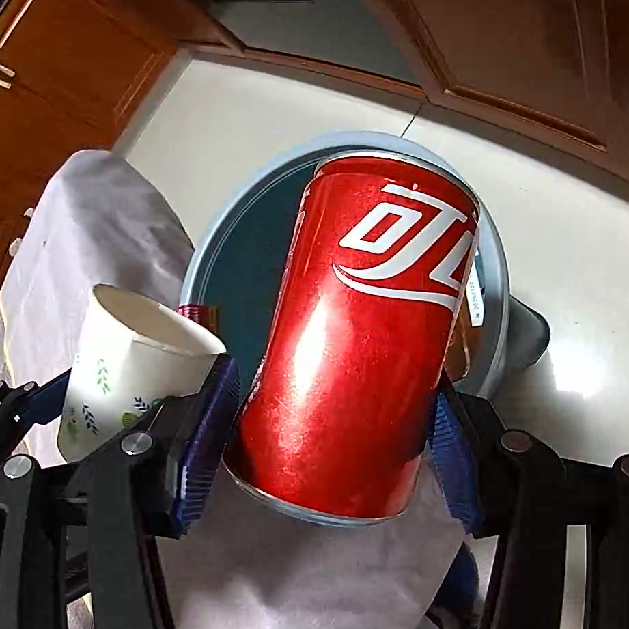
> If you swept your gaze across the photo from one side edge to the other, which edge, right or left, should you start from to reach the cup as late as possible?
right
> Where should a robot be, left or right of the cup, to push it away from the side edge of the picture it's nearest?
left
